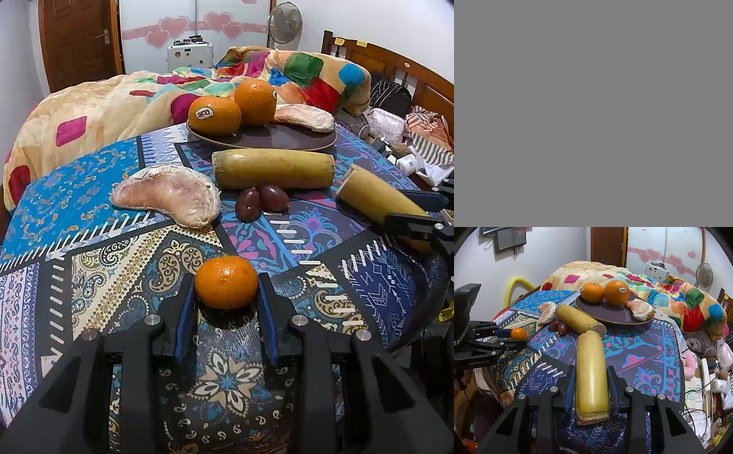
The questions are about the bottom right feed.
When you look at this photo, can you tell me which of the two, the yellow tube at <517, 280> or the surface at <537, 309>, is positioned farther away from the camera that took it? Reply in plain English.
Comparing how far the yellow tube at <517, 280> and the surface at <537, 309> are from the camera, the farther is the yellow tube at <517, 280>.
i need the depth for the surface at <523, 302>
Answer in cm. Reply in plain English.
Along the camera's viewing axis, the surface at <523, 302> is 32.5 centimeters out.
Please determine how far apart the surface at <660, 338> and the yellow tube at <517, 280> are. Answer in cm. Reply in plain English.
Measured point to point, the surface at <660, 338> and the yellow tube at <517, 280> are 146.5 centimeters apart.
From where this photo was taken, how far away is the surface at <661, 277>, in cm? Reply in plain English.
From where the picture was taken, the surface at <661, 277> is about 111.1 centimeters away.
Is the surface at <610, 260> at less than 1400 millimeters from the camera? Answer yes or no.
No
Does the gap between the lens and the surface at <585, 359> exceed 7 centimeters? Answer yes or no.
Yes
